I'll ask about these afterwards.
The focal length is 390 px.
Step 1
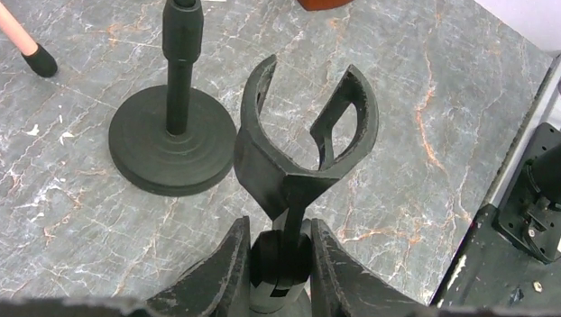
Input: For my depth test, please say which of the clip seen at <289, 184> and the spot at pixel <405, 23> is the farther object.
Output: the spot at pixel <405, 23>
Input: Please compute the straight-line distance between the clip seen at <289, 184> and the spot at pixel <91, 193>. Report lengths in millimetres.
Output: roughly 253 mm
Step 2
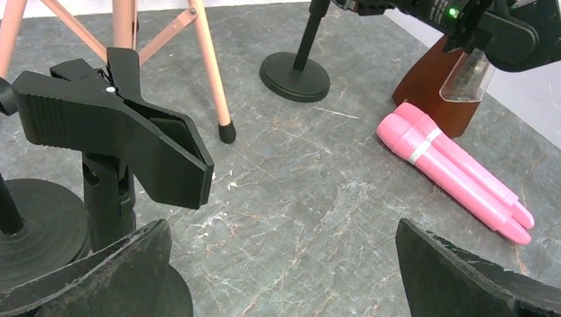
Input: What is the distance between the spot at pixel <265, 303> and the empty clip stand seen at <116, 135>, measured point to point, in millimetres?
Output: roughly 242 mm
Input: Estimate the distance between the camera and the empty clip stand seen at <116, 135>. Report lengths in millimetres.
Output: roughly 148 mm
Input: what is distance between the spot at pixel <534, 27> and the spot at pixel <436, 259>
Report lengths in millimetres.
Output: roughly 327 mm
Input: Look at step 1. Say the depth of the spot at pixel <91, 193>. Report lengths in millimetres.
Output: roughly 309 mm
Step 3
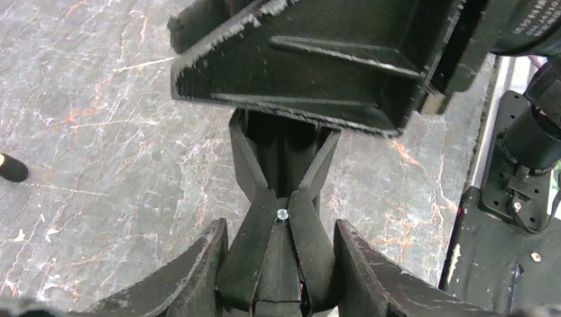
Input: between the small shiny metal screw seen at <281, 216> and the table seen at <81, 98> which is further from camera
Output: the table
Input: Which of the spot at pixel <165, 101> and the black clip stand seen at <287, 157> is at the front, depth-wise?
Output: the black clip stand seen at <287, 157>
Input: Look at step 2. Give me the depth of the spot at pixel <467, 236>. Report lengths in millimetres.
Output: roughly 464 mm
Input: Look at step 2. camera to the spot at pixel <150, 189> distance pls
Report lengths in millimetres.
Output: roughly 152 mm
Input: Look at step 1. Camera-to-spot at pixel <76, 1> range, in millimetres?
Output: roughly 404 mm
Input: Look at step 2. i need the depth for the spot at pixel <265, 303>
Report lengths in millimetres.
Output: roughly 341 mm
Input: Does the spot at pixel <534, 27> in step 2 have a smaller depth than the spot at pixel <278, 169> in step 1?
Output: no
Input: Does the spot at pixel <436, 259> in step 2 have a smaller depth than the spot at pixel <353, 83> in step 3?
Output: yes
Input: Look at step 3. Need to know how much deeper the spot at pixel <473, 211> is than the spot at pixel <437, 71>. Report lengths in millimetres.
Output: roughly 262 mm
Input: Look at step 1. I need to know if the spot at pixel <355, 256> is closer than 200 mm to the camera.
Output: no
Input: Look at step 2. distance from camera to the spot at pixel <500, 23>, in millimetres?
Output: roughly 349 mm
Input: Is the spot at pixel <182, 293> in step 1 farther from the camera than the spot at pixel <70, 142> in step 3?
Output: no
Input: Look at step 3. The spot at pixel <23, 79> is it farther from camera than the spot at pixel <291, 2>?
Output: yes
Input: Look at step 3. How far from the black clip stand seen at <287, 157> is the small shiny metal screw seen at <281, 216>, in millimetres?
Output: roughly 34 mm
